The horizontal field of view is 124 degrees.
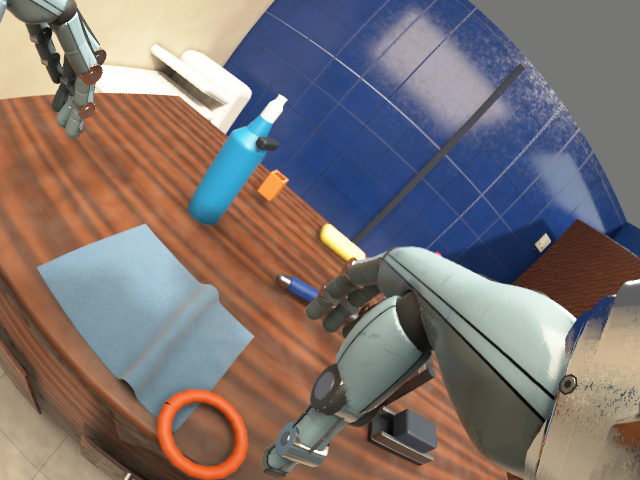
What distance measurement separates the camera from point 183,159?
24.64 inches

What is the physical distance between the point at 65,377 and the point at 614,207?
3.831m

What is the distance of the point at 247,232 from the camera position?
602 mm

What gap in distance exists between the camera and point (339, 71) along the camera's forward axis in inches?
83.36

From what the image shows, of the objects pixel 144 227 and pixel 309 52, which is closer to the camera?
pixel 144 227

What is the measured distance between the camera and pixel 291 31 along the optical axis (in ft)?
6.706

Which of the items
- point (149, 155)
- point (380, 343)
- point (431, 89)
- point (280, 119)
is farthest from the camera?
point (280, 119)

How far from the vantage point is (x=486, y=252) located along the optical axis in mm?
2424

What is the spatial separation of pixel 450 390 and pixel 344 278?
14.5 cm

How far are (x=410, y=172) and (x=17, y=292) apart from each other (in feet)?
8.046

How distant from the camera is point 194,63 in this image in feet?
5.538

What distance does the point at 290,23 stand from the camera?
2.017 meters

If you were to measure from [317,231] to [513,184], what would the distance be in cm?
218.3

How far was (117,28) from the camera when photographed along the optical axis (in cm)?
102.1

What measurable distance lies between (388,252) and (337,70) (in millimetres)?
2394

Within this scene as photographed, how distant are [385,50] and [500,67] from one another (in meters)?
0.979

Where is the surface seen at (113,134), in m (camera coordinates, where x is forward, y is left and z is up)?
(0.495, 0.439, 0.224)

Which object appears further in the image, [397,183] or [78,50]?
[397,183]

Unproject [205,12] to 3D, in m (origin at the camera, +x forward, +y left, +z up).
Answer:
(1.486, 0.776, 1.542)

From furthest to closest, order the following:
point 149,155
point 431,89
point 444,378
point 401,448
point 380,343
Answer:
point 431,89 → point 149,155 → point 401,448 → point 380,343 → point 444,378

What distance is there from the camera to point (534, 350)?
0.156 ft

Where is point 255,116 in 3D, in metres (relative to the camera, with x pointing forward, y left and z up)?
(2.374, 0.559, 1.070)

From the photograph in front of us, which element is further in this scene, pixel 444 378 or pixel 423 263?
pixel 423 263
